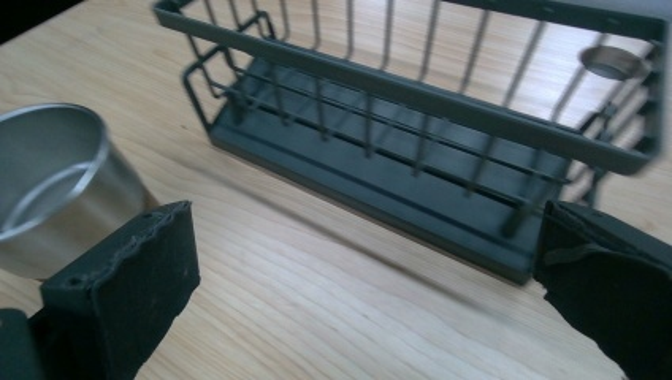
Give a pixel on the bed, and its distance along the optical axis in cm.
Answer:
I can't see the bed here.
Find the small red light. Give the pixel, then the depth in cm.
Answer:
No small red light in view, so I can't say.
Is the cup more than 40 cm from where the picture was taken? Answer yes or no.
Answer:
no
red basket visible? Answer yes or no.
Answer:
no
